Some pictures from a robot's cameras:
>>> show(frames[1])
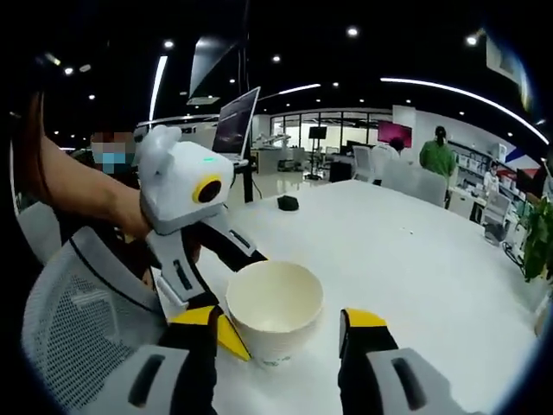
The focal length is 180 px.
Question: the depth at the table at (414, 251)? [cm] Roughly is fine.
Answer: 36 cm

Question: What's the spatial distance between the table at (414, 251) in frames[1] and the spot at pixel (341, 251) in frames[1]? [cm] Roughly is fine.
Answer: 21 cm

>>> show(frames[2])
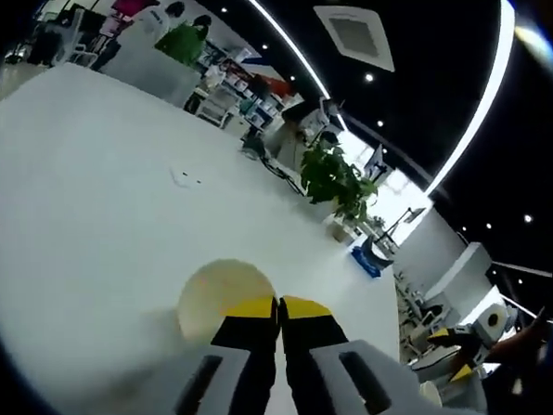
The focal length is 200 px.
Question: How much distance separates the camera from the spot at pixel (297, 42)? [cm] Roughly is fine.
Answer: 307 cm

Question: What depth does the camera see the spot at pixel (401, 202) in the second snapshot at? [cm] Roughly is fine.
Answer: 490 cm

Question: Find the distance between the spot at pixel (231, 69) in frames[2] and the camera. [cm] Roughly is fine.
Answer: 423 cm

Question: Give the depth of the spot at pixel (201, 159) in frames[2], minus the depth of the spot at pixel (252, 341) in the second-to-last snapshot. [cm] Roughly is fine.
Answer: 35 cm

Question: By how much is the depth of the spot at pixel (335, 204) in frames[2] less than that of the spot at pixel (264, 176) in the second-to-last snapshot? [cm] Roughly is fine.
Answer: 411 cm

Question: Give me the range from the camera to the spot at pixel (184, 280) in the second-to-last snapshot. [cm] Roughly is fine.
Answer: 13 cm

